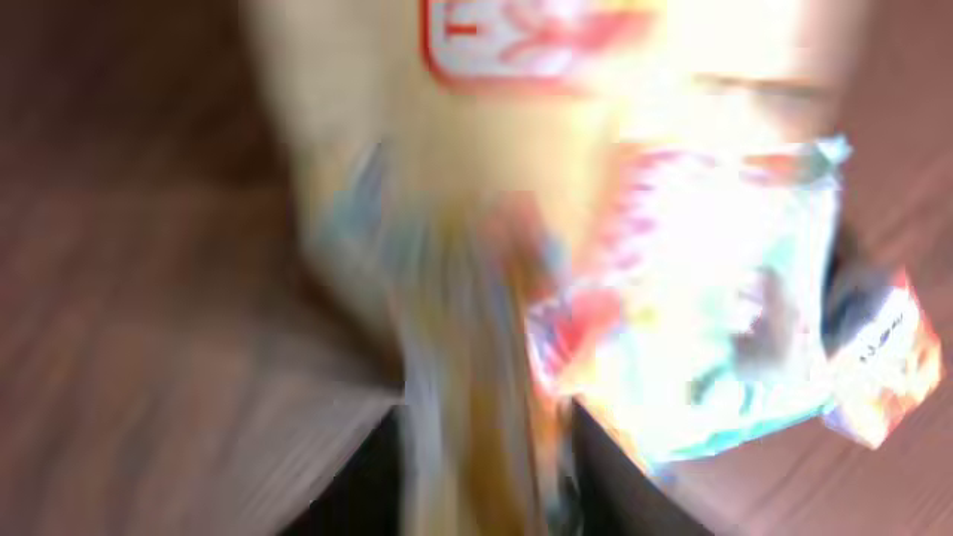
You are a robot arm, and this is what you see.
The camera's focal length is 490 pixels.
Relative to the jaws, the side-to-side position of the yellow packet at column 448, row 195 is 0.9 cm to the left.
In the gripper's forward direction, the gap from the tips to the yellow packet at column 448, row 195 measures 9.7 cm.
